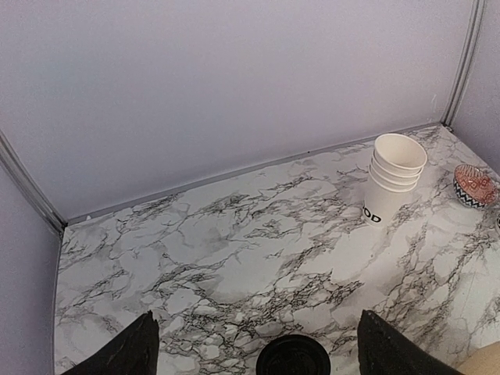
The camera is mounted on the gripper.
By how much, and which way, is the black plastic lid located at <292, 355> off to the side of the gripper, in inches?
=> Right: 1.8 inches.
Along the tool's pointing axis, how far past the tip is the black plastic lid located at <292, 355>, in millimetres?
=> 117 millimetres.
